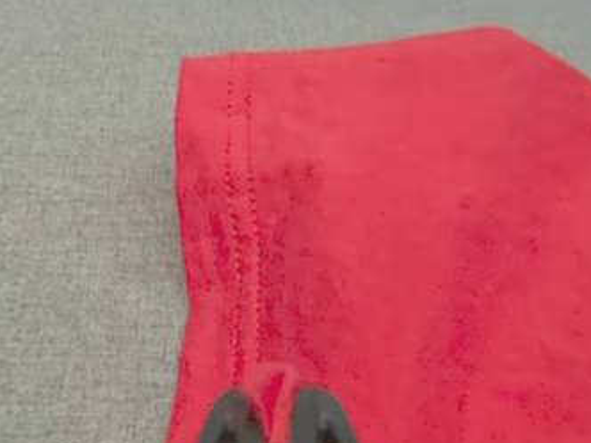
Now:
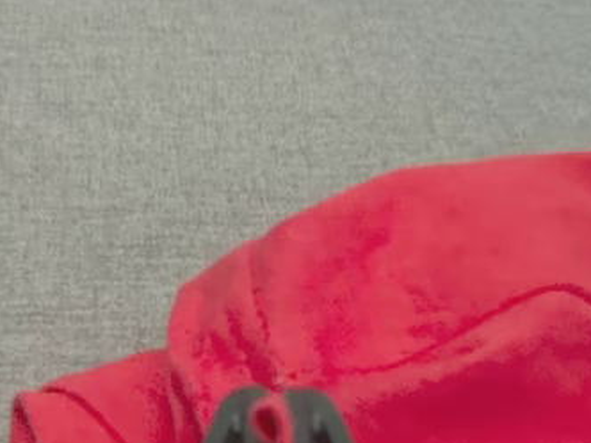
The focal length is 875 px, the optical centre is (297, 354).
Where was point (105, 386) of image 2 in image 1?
out of view
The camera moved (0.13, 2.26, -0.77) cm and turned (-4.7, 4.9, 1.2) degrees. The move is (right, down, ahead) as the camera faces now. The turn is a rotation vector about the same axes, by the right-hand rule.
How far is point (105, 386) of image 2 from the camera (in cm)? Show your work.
In image 1: out of view, so can't triangulate
Depth by eye ≈ 13.6 cm
